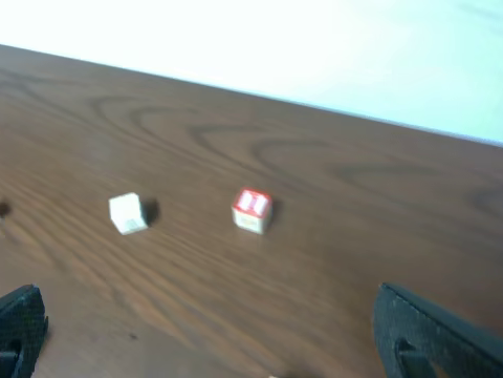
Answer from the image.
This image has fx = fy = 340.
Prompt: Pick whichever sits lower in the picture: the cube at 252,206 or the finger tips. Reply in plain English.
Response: In the picture, the finger tips appear lower than the cube at 252,206.

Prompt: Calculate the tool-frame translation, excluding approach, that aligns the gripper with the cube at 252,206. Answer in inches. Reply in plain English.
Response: You'd move 1.9 in to the right and 3.5 in down.

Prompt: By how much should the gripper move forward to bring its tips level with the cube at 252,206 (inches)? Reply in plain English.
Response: 9.1 in forward.

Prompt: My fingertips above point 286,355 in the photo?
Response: Yes.

